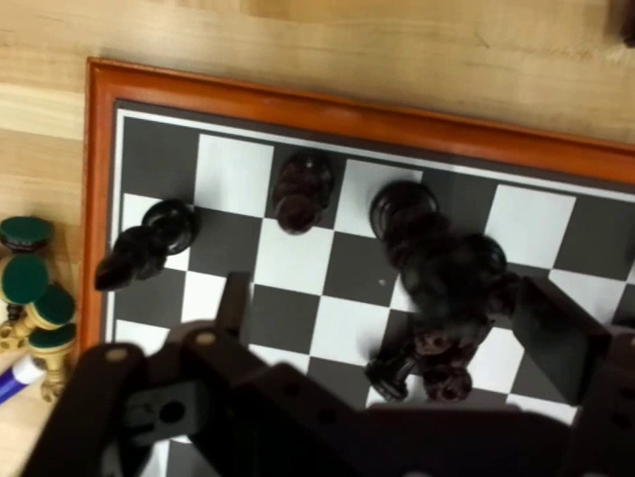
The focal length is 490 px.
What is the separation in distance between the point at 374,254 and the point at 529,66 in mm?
127

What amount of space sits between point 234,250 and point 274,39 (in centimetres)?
11.7

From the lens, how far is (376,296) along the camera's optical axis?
0.28 m

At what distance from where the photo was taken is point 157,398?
0.11 meters

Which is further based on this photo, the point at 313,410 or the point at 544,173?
the point at 544,173

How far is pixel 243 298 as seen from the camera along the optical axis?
0.14 metres

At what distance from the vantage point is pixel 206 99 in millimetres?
253

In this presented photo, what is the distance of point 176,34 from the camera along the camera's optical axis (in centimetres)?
25.9

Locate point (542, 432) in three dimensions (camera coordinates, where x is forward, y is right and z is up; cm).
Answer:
(9.0, 4.1, -3.5)

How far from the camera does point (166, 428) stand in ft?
0.36

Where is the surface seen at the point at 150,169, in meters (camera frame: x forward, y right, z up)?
(0.262, -0.092, 0.038)

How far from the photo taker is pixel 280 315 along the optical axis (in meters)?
0.28

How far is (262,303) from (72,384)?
189 mm

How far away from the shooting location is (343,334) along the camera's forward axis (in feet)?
0.94

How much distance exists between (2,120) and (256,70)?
154 millimetres

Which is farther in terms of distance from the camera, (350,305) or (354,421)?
(350,305)
